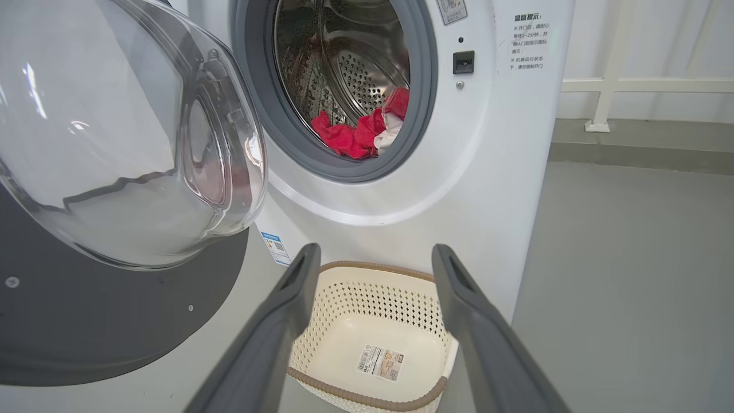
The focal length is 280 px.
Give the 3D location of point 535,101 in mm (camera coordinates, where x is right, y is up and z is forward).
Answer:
(163, 102, 263)

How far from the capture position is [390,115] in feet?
1.486

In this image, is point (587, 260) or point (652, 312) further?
point (587, 260)

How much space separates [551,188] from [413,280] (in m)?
0.579

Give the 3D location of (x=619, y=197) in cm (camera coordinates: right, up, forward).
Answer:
(66.4, 3.2, 71.3)

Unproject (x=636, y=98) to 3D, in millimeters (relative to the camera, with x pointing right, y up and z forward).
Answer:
(878, 357, 865)

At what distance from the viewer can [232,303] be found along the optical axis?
0.670m

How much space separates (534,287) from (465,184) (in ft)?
1.132

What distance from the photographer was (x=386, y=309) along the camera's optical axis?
1.771 ft

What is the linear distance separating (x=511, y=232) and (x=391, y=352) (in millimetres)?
298

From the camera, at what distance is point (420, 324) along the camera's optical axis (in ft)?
1.671

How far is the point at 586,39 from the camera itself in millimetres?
806

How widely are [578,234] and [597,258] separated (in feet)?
0.252

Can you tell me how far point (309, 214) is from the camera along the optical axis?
54.4cm

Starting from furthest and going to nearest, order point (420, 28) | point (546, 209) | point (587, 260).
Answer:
1. point (546, 209)
2. point (587, 260)
3. point (420, 28)

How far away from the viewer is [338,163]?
47.7cm

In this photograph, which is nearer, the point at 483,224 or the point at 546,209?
the point at 483,224

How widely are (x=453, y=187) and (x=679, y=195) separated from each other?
2.466ft

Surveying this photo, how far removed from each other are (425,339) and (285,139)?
16.81 inches

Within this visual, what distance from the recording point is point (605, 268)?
552 mm

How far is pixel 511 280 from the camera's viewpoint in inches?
15.55

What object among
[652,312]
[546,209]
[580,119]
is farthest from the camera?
[580,119]
